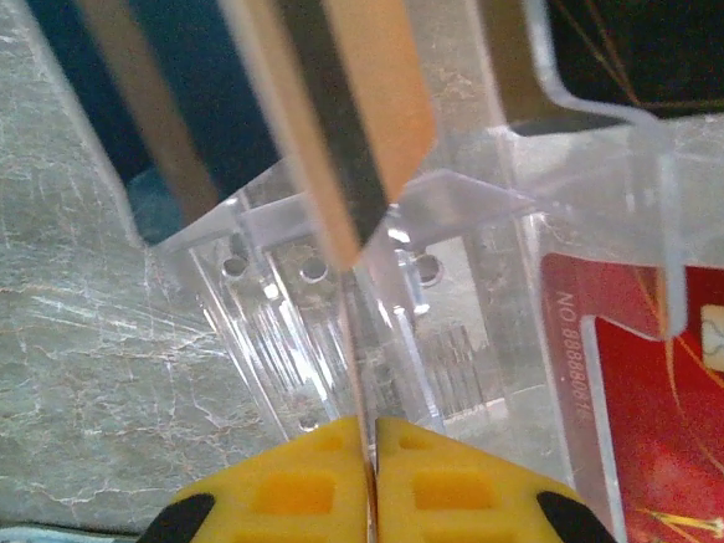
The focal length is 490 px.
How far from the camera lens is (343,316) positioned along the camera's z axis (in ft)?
0.507

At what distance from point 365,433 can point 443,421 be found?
0.319 ft

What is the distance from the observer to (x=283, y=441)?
17.4 cm

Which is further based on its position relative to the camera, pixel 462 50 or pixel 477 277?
pixel 477 277

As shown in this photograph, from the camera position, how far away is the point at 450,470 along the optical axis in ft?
0.235

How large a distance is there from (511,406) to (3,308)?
0.166 metres

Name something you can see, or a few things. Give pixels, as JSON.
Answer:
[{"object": "dark card", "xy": [646, 37]}, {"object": "thin credit card", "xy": [343, 149]}, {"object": "clear rack", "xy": [467, 273]}, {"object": "red credit card", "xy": [666, 385]}]

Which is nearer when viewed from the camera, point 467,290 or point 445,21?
point 445,21

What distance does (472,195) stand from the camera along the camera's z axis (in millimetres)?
143

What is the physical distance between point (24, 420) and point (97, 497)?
0.039 metres

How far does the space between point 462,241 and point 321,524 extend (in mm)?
104

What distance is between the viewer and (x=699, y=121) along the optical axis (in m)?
0.143

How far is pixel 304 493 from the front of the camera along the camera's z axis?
0.074m

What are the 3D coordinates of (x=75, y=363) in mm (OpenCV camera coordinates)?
(-89, 29, 153)

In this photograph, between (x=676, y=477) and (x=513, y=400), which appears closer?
(x=676, y=477)

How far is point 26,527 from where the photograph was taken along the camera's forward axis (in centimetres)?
17.5

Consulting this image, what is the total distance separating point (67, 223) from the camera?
0.445 feet

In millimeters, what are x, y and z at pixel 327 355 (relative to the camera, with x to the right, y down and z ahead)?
(-11, 28, 160)
